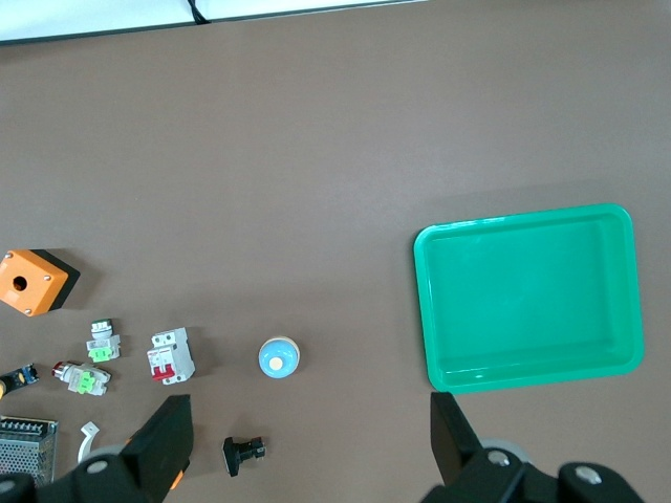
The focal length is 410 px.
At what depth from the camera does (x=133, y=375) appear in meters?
0.658

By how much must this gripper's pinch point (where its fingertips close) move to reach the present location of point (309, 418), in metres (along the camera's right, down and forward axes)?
(-0.035, 0.209, 0.493)

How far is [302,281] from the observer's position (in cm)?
64.8

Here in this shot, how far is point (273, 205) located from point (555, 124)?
1.515ft

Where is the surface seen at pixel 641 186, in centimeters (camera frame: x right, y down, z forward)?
(47.8, -10.6, 63.4)

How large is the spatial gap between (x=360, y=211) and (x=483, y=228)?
0.636 feet

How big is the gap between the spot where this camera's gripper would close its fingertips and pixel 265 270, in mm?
497

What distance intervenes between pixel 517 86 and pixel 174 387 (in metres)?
0.729

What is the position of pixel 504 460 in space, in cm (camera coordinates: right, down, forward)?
(4.2, 5.3, 10.2)

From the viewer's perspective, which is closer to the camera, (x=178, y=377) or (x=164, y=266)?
(x=178, y=377)

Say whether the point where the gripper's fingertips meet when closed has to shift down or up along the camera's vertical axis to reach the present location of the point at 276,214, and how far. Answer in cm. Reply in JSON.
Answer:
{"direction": "up", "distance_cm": 12.1}

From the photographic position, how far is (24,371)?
63.6cm

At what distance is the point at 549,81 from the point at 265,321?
0.587 metres

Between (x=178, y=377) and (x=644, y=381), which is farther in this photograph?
(x=644, y=381)

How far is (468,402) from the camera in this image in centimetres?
65.2

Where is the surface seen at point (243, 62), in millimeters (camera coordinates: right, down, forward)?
(-148, -300, 635)

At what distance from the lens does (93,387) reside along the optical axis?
2.079 ft

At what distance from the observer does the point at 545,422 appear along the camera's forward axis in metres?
0.651

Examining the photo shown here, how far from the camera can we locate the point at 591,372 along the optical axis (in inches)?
24.54

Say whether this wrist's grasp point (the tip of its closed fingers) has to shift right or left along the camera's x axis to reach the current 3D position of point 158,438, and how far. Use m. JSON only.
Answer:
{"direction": "left", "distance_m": 0.043}

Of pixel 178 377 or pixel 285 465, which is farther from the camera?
pixel 285 465

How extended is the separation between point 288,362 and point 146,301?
25.3 cm

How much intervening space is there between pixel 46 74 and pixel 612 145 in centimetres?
90.3

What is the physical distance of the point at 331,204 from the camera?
642 millimetres

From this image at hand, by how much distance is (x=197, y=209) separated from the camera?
25.42 inches
